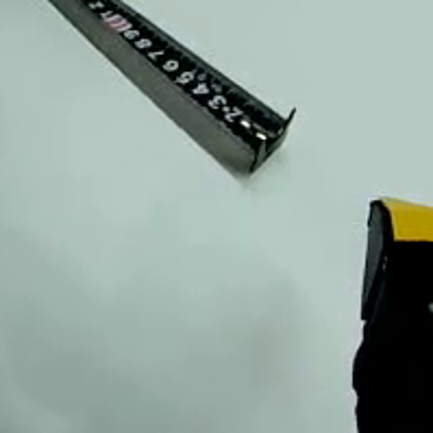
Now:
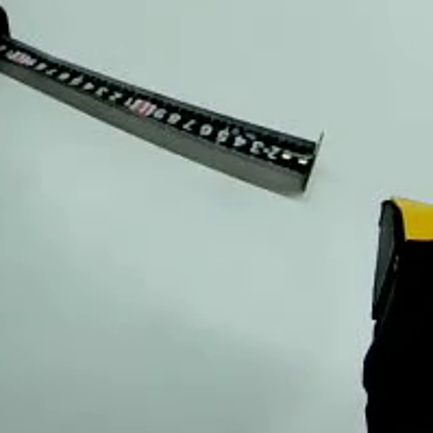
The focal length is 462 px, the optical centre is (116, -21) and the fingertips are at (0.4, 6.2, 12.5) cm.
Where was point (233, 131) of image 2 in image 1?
[200, 76]
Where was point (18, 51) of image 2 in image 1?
out of view
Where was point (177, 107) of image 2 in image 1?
[152, 33]
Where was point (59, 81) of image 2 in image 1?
out of view
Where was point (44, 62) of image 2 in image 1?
out of view
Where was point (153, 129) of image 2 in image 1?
[119, 49]
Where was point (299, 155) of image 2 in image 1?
[261, 128]
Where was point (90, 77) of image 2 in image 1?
out of view
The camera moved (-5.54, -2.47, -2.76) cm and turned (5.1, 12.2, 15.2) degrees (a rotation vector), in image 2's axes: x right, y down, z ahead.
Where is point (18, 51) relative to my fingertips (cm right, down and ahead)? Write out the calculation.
Match in image 1: out of view, so can't triangulate
Estimated depth ~ 32.0 cm
Right of the camera ~ -7.0 cm
Down from the camera ~ 5.1 cm
Offset = (right, down, depth) - fingertips = (-7.0, 5.1, 32.0) - (0.4, 6.2, 12.5) = (-7.4, -1.1, 19.5) cm
Between the fingers? no
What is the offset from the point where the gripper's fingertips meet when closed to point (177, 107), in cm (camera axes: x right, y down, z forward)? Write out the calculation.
Match in image 1: (152, 33)
Lens distortion: small
With the camera's turn undone = (152, 33) rotated by (-5.1, -12.2, -15.2) degrees = (73, 77)
Disparity in x = 73 - 177 = -104 px
Pixels from centre = 73 - 116 = -43 px
Depth = (focal length * move right - pixels from centre * move ahead) / disparity = (462 * (-5.54) - (-43) * (-2.76)) / (-104) = (-2559.48 - 118.68) / (-104) = -2678.16 / (-104) = 25.8 cm
Right of the camera ~ 3.5 cm
Down from the camera ~ 7.4 cm
Offset = (right, down, depth) - fingertips = (3.5, 7.4, 25.8) - (0.4, 6.2, 12.5) = (3.1, 1.2, 13.3) cm
Between the fingers? no
